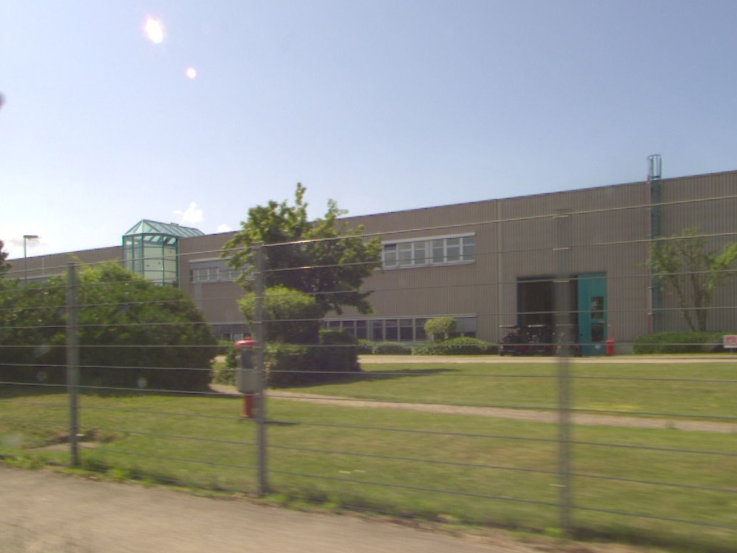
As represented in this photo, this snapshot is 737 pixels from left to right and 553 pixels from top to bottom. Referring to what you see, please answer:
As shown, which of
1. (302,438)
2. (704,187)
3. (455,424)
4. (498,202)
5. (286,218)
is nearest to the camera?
(302,438)

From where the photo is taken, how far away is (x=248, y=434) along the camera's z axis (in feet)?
27.8

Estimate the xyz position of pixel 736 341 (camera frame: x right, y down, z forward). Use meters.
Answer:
(18.14, 3.11, 33.39)

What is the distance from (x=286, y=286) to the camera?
2109cm

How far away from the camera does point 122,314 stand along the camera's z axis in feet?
41.2

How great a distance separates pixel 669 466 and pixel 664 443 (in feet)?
3.96

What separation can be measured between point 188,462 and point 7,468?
1925mm

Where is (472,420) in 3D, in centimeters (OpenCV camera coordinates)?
(146, 194, 927)

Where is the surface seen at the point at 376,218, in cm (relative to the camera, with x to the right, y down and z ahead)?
(60, -412, 5087)

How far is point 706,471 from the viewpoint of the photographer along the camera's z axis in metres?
5.44

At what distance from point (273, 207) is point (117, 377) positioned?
9.03 metres

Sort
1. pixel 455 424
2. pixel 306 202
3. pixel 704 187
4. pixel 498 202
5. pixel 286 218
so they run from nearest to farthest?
pixel 455 424 → pixel 286 218 → pixel 306 202 → pixel 704 187 → pixel 498 202

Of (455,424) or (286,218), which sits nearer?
(455,424)

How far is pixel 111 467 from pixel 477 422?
474cm

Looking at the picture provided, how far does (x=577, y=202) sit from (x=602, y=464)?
1576 inches

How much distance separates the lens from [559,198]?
44371 mm

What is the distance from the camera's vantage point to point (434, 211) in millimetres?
48572

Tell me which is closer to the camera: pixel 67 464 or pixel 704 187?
pixel 67 464

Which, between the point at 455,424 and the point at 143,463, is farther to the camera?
the point at 455,424

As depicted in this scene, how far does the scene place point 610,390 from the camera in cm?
1354

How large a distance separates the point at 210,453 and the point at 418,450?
2460 millimetres

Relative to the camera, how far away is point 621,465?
5.71 metres

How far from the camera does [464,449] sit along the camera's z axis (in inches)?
258
